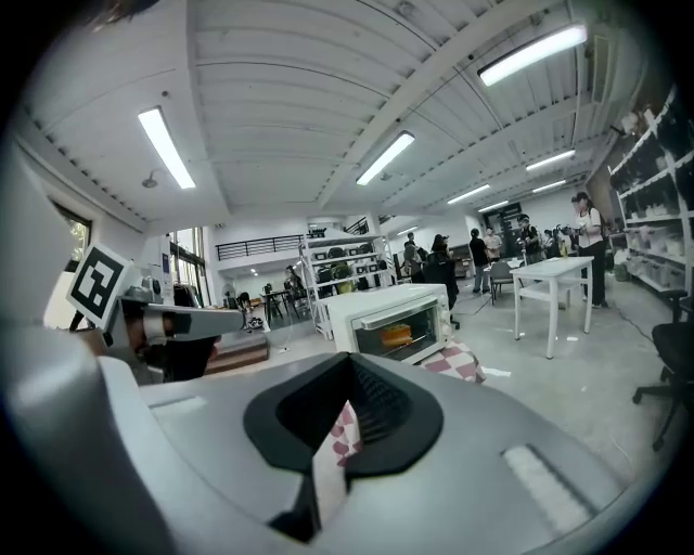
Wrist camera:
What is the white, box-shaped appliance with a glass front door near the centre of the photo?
It is a toaster oven.

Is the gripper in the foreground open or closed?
I cannot tell for certain.

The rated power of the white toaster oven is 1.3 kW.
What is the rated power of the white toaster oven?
1.3 kW

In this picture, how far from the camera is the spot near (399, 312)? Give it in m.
Approx. 0.45 m.

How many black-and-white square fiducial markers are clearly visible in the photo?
There is one black-and-white square marker clearly visible.

